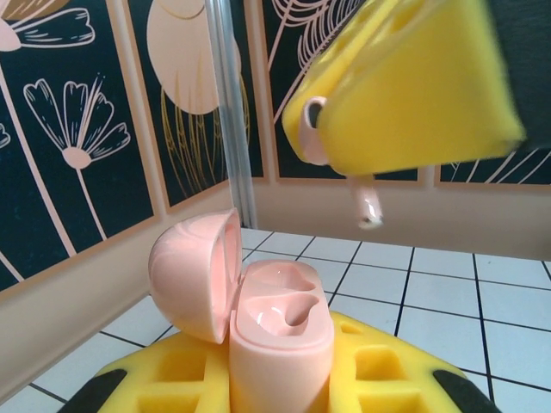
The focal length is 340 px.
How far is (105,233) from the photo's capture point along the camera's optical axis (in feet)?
1.774

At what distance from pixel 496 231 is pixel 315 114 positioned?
70.9 cm

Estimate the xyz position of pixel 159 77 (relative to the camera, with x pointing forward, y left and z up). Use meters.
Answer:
(0.622, 0.209, 0.240)

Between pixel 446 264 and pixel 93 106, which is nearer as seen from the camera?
pixel 93 106

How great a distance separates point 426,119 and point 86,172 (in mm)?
539

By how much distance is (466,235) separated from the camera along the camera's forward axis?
0.673 meters

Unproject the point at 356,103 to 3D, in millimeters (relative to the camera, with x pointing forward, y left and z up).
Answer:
(68, -17, 21)

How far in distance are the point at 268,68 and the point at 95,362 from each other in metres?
0.629

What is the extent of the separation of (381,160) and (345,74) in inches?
0.89

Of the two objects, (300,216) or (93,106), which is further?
(300,216)

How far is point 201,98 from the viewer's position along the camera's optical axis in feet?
2.384

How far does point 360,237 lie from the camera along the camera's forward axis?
773mm

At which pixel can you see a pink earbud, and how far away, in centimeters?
(369, 207), 7.9 centimeters

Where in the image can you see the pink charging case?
(280, 330)

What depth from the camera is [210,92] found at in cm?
75.6

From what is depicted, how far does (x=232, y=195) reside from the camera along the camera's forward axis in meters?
0.860

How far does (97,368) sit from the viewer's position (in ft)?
1.407

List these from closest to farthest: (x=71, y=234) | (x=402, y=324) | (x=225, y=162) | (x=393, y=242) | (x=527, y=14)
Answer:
(x=527, y=14), (x=402, y=324), (x=71, y=234), (x=393, y=242), (x=225, y=162)

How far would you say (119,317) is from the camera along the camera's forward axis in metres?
0.529
